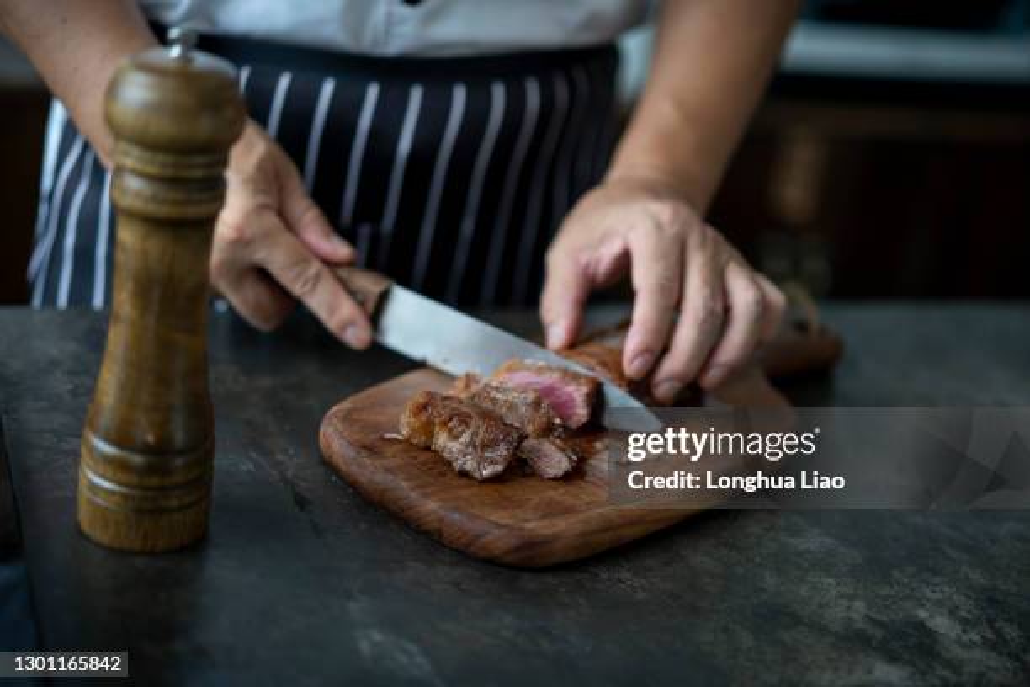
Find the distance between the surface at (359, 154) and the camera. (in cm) Close to 121.0 centimeters.
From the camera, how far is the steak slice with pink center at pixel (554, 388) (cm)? It's about 102.6 centimeters away.
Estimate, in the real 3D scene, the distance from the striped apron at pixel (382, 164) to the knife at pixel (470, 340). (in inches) They're about 7.6 inches apart.
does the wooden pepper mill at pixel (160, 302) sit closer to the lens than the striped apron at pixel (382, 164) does yes
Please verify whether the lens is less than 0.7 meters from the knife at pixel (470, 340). no
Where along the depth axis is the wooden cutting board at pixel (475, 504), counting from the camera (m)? Maybe 0.931 meters.
